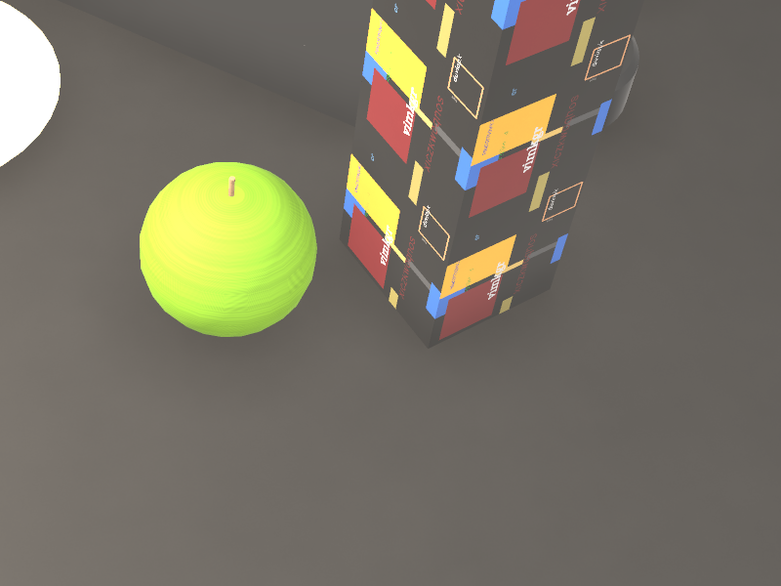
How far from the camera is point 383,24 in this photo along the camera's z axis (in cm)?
58.8

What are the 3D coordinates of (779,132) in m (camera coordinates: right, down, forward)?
(0.208, -0.086, 0.786)

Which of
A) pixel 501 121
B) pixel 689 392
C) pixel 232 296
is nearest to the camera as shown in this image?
pixel 501 121

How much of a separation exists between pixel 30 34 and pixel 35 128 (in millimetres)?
67

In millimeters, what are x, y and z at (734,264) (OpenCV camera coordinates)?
(170, -14, 723)

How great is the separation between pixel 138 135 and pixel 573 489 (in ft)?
0.916

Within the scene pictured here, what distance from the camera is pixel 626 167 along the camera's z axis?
75.6 cm

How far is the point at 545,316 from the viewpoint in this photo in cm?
68.8

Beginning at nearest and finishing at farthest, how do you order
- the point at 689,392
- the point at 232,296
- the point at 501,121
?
the point at 501,121
the point at 232,296
the point at 689,392

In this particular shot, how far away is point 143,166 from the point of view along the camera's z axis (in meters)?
0.717

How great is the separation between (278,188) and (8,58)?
0.194 metres

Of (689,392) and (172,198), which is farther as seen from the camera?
(689,392)

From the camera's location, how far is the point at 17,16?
751 mm

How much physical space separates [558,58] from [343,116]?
214mm

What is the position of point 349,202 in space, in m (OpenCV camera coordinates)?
(-0.019, -0.042, 0.676)

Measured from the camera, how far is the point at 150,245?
0.621 meters

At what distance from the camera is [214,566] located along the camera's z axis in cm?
58.8

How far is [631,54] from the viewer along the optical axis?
0.758 metres

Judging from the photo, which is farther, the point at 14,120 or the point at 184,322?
the point at 14,120

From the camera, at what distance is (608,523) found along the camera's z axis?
0.622 m

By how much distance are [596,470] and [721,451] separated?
0.060 meters

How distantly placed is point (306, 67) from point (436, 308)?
0.164m

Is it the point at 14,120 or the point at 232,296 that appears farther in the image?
the point at 14,120
